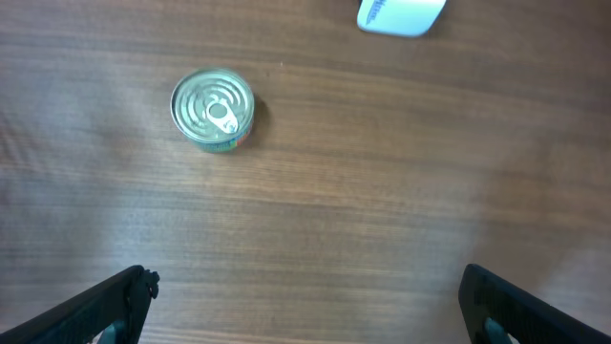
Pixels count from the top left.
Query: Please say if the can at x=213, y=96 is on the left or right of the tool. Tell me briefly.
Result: left
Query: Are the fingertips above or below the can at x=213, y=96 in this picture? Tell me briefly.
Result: The fingertips appear below the can at x=213, y=96 in the picture.
